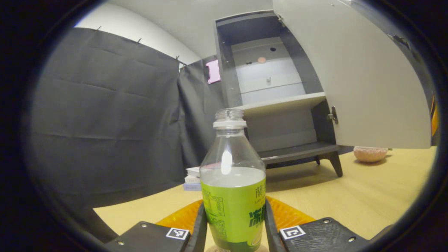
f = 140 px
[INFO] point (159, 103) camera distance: 116.6 cm
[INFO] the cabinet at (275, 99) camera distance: 44.3 cm
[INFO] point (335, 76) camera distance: 27.2 cm
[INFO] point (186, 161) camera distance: 119.0 cm
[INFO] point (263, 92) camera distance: 74.4 cm
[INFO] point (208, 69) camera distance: 140.2 cm
